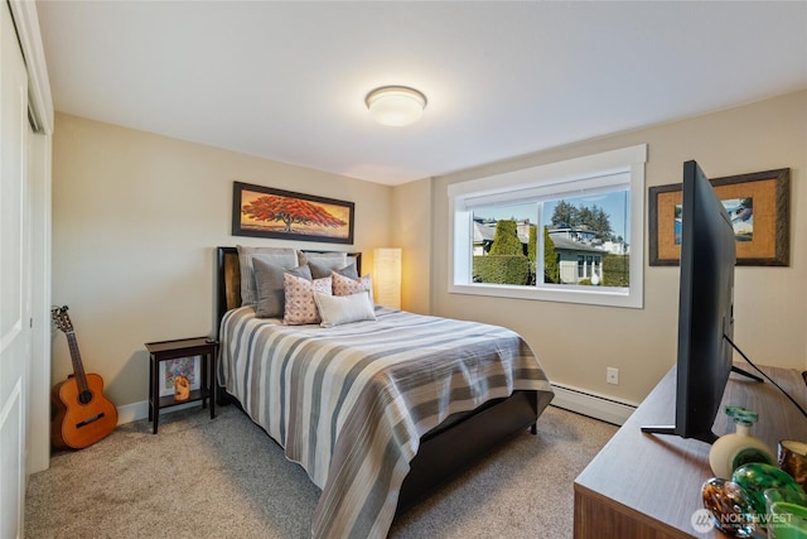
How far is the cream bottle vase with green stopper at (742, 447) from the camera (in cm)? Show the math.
Opposite edges: (729, 406), (729, 479)
Real size ~ 15.9 cm
Apparent size = 479 - 406 = 73 px
Focal length ~ 340 px
Distance from the camera = focal length * real size / apparent size = 340 * 15.9 / 73 = 74.1 cm
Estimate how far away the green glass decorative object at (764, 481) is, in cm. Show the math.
Opposite edges: (733, 473), (806, 505)
Real size ~ 14.1 cm
Apparent size = sqrt((806 - 733)**2 + (505 - 473)**2) = 80 px
Distance from the camera = focal length * real size / apparent size = 340 * 14.1 / 80 = 59.9 cm
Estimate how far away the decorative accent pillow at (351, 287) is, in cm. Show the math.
Opposite edges: (332, 284), (372, 288)
Real size ~ 34.9 cm
Apparent size = sqrt((372 - 332)**2 + (288 - 284)**2) = 40 px
Distance from the camera = focal length * real size / apparent size = 340 * 34.9 / 40 = 296.6 cm
